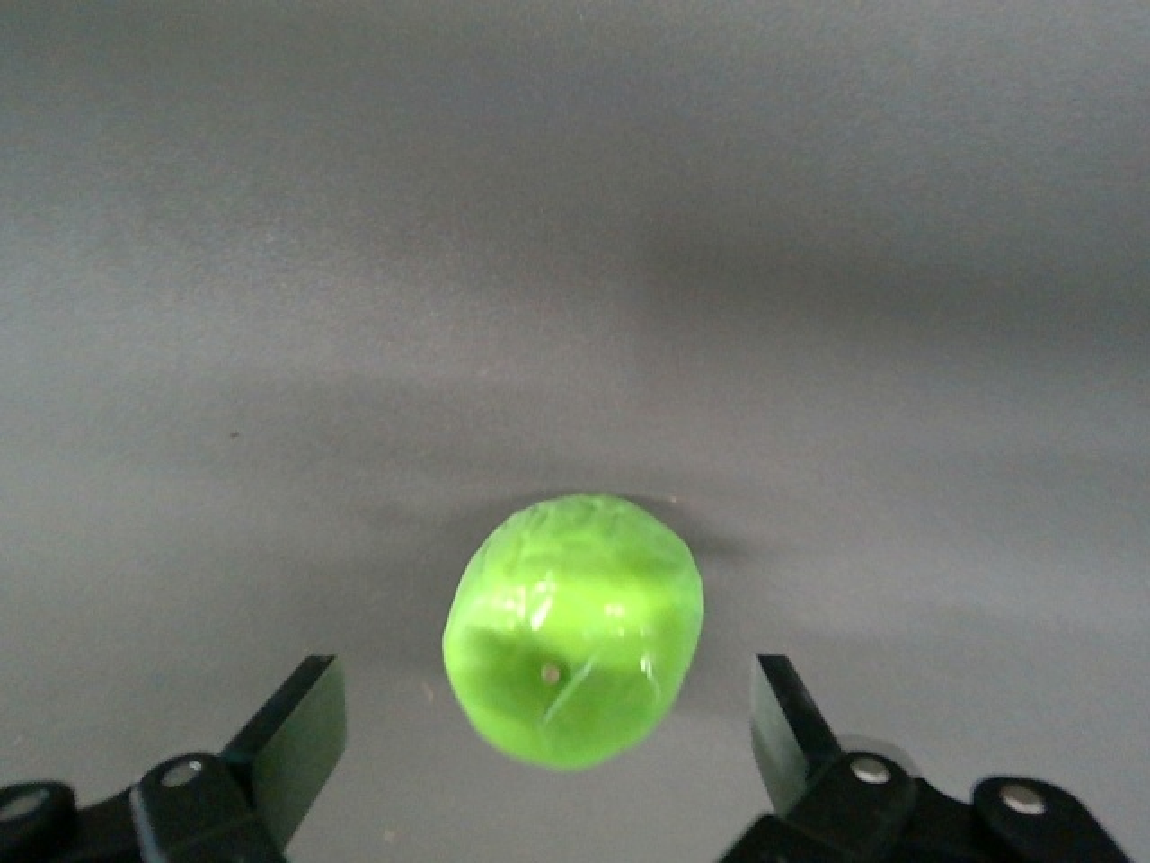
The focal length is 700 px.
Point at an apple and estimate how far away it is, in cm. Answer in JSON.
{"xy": [570, 631], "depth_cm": 16.6}
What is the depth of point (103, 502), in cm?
24.9
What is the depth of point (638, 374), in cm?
22.9
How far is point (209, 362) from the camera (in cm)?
23.9
